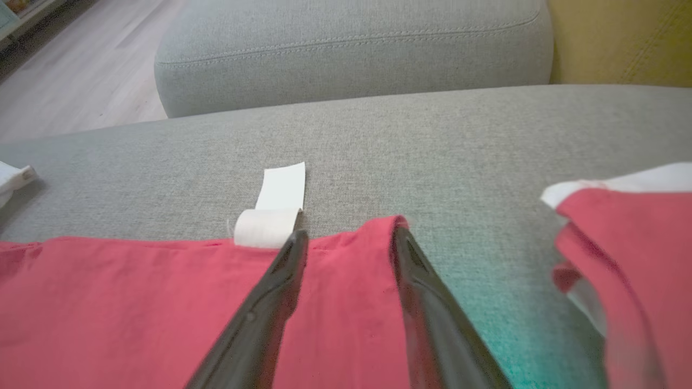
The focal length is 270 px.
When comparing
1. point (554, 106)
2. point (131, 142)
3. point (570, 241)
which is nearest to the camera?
point (570, 241)

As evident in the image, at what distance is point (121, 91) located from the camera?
103.5 cm

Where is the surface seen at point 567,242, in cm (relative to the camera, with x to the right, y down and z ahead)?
(6.4, 0.8, 7.6)

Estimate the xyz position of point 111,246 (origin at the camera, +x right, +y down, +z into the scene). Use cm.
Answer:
(-12.0, 1.6, 13.3)

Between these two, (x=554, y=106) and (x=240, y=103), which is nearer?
(x=554, y=106)

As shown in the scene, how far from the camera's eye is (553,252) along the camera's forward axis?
10.6 centimetres

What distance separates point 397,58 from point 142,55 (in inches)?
56.11

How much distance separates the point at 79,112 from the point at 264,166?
1383 mm

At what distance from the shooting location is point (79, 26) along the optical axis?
63.93 inches

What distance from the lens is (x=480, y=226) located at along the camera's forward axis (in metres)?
0.117

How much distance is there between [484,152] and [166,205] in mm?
179

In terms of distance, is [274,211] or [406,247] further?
[274,211]

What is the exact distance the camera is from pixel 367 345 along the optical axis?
9.1 cm

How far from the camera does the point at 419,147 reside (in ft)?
0.495

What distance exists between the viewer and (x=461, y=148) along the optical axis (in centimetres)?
14.6

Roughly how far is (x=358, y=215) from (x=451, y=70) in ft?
0.871

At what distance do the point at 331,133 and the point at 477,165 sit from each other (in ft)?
0.292

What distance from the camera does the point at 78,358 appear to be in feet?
0.324

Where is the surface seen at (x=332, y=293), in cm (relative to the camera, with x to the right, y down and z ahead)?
(-0.5, 3.0, 10.3)

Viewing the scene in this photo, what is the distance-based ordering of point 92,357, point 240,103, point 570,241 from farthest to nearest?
point 240,103, point 92,357, point 570,241

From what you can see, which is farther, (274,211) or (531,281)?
(274,211)

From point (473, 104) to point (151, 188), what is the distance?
8.39 inches

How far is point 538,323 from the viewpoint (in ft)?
0.304
